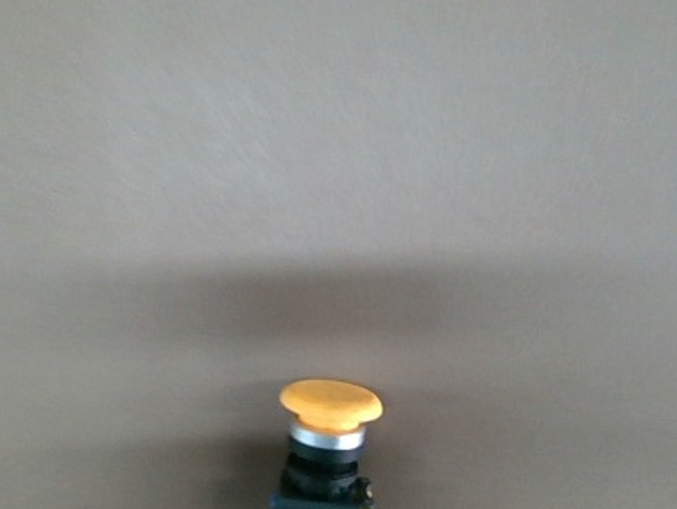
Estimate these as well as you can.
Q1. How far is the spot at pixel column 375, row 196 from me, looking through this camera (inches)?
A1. 10.8

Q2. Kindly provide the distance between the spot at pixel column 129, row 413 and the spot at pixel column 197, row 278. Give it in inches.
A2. 2.5

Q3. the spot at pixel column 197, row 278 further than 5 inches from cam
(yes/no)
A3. Yes.

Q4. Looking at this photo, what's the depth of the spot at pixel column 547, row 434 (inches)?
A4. 11.2

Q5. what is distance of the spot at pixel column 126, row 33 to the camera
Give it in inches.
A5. 10.5

